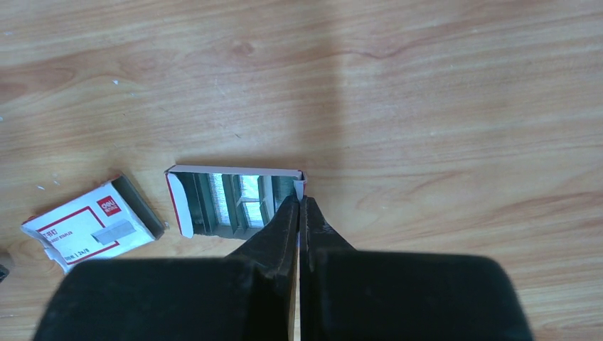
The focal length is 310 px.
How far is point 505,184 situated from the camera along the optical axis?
150 millimetres

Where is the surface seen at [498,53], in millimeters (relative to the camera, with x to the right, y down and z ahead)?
(84, -48, 127)

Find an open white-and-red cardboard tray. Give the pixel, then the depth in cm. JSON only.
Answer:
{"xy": [178, 206], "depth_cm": 15.5}

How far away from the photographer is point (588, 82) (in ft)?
0.424

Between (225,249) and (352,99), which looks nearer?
(352,99)

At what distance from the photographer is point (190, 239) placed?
17.7 cm

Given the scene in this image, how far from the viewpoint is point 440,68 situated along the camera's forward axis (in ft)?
0.430

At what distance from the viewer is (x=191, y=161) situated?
15.7cm

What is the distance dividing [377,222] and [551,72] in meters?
0.102

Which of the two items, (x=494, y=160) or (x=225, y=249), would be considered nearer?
(x=494, y=160)

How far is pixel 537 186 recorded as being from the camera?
0.149 m

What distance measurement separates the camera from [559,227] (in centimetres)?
15.8

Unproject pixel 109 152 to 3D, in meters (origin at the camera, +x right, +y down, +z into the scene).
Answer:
(-0.099, -0.009, 0.158)

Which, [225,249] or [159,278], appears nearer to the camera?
[159,278]

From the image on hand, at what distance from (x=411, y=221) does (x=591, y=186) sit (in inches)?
3.39

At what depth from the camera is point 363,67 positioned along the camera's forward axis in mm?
133

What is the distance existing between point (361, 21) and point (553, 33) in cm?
7.8

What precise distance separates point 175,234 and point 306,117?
0.337 ft
